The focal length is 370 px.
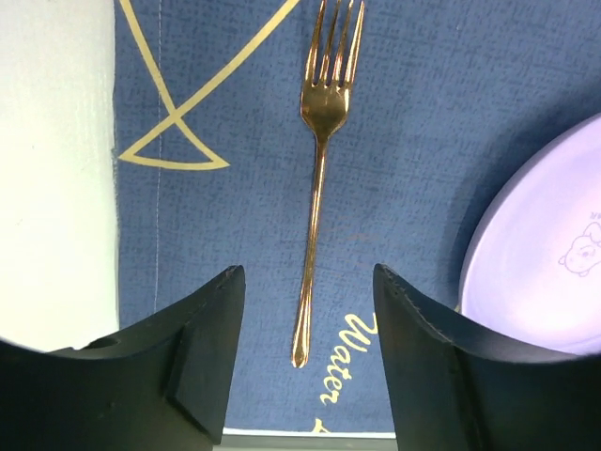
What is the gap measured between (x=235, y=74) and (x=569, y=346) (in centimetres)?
28.6

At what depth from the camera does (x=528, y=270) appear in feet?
0.753

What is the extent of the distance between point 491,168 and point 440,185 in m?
0.029

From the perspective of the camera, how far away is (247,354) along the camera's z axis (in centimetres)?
23.8

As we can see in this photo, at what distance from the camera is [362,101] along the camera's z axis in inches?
6.92

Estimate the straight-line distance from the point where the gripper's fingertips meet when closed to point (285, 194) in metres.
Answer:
0.057

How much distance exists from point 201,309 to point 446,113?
15.1 cm

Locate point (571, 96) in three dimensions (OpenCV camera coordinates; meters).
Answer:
(0.135, -0.066, 0.184)

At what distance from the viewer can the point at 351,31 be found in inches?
6.38

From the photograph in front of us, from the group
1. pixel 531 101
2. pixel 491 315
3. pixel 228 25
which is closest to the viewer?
pixel 228 25

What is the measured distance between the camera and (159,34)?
15.5 centimetres

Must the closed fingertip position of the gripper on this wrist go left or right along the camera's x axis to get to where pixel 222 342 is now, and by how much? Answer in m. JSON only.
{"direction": "left", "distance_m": 0.026}

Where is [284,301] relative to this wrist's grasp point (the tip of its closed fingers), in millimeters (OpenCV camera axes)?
(-14, 26, 73)

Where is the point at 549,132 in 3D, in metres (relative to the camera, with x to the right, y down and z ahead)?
(0.129, -0.050, 0.192)

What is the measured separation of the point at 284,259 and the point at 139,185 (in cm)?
8.5

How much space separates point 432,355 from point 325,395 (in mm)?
209

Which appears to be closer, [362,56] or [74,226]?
[362,56]

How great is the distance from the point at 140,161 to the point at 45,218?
61 millimetres

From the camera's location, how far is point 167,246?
19.8 centimetres

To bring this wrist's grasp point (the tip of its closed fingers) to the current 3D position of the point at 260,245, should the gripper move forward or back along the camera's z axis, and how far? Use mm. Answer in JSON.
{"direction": "forward", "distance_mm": 54}

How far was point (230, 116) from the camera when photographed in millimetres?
172

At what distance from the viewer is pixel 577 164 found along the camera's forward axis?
0.642 ft

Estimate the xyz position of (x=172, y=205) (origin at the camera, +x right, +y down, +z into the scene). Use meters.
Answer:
(-0.068, -0.011, 0.188)

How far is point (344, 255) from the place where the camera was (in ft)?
0.695

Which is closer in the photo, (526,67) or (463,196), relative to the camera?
(526,67)

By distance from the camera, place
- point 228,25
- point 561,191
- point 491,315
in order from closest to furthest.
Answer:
point 228,25, point 561,191, point 491,315

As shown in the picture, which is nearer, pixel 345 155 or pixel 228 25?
pixel 228 25
